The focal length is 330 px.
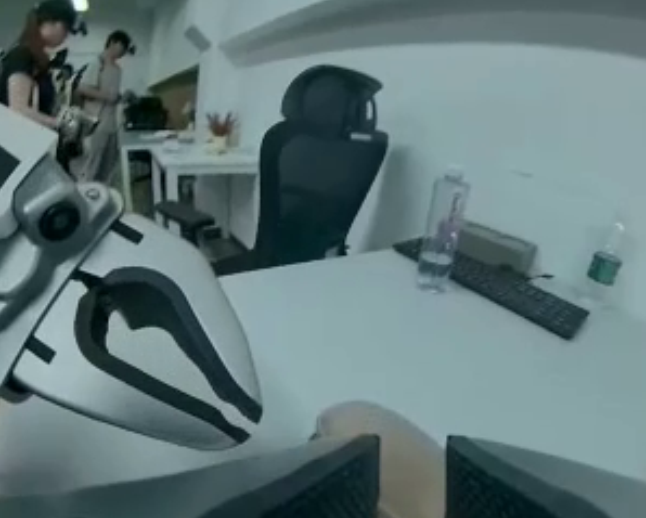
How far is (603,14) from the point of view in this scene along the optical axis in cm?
46.5

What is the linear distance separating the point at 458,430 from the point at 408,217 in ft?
2.87

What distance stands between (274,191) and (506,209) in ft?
1.98

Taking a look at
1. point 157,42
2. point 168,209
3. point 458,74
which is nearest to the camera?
point 458,74

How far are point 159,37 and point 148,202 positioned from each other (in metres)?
2.79

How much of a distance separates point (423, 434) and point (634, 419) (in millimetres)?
324

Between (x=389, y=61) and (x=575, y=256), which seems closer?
(x=575, y=256)

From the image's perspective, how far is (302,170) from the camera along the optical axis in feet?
2.73

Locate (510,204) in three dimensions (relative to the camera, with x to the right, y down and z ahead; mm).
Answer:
(487, -153, 763)

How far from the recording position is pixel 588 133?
1.835ft

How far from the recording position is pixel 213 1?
2.07 metres

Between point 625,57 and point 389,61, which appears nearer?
point 625,57

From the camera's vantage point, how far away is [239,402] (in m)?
0.14

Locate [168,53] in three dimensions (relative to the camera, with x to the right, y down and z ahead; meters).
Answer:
(-2.144, -2.642, 3.967)

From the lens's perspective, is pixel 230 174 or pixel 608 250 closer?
pixel 608 250

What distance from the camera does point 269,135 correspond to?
0.72 meters

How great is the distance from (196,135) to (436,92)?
2101mm

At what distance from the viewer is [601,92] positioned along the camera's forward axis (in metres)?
0.52

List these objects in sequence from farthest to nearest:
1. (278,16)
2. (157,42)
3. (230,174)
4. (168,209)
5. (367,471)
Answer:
(157,42)
(230,174)
(278,16)
(168,209)
(367,471)

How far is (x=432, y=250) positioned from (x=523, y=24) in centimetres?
68.0

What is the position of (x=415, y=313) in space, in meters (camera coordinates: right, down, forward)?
(0.144, 0.087, 0.501)

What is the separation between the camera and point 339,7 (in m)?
1.14

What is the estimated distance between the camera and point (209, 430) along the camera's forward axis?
0.13m
